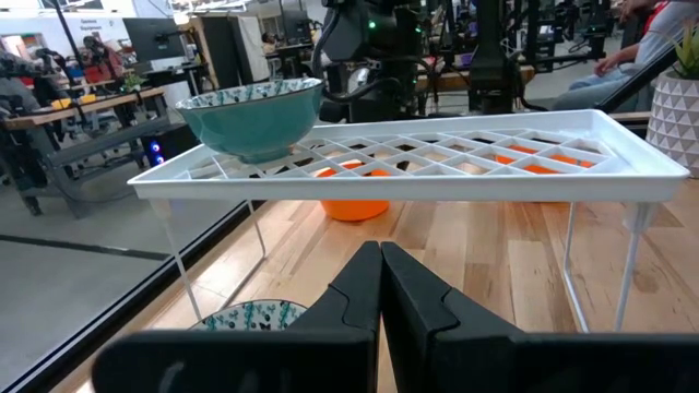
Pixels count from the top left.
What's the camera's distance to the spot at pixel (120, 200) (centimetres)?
287.3
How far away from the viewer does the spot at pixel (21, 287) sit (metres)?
1.939
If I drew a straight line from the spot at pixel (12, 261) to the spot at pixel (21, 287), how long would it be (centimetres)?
43.7
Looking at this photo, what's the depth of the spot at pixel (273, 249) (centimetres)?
42.5
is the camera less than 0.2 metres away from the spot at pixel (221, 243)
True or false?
False
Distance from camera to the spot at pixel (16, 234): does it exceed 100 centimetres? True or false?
True
